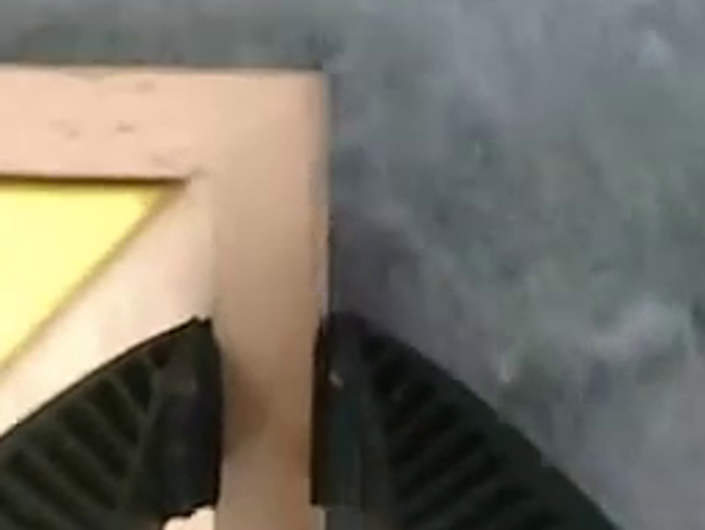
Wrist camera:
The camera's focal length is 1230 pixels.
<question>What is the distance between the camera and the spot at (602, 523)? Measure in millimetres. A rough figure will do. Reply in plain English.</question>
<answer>From where the picture was taken, the spot at (602, 523) is about 100 mm away.</answer>
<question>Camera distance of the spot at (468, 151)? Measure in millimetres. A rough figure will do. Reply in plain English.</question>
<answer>Looking through the camera, the spot at (468, 151) is about 131 mm away.</answer>
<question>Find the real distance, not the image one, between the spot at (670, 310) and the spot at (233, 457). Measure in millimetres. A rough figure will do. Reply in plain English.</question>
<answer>From the spot at (670, 310) to the spot at (233, 457) it is 49 mm.</answer>
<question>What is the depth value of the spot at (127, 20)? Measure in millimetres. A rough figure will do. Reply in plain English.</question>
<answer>Measured from the camera, the spot at (127, 20) is 130 mm away.</answer>
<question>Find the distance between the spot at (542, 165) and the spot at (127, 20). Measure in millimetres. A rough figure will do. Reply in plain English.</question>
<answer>Straight-line distance, the spot at (542, 165) to the spot at (127, 20): 47 mm.</answer>
